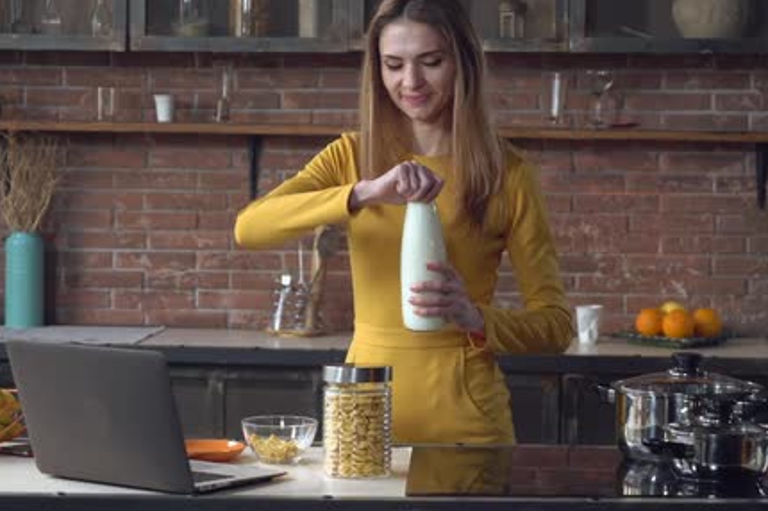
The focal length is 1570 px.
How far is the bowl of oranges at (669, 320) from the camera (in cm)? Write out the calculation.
Edge pixels: (635, 318), (724, 330)
True span: about 26.8 cm
Span in the image = sqrt((724 - 635)^2 + (330 - 318)^2) = 90 px
Depth = focal length * true span / span in the image = 1570 * 26.8 / 90 = 467.5 cm
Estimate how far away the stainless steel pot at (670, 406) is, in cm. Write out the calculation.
Edge pixels: (626, 454), (759, 384)
True span: about 24.2 cm
Span in the image = sqrt((759 - 626)^2 + (454 - 384)^2) = 150 px
Depth = focal length * true span / span in the image = 1570 * 24.2 / 150 = 253.3 cm
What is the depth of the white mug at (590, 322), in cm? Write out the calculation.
Edge pixels: (589, 304), (589, 345)
True span: about 12.1 cm
Span in the image = 345 - 304 = 41 px
Depth = focal length * true span / span in the image = 1570 * 12.1 / 41 = 463.3 cm
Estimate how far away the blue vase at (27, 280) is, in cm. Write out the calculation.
Edge pixels: (24, 231), (24, 328)
True span: about 30.0 cm
Span in the image = 328 - 231 = 97 px
Depth = focal length * true span / span in the image = 1570 * 30.0 / 97 = 485.6 cm
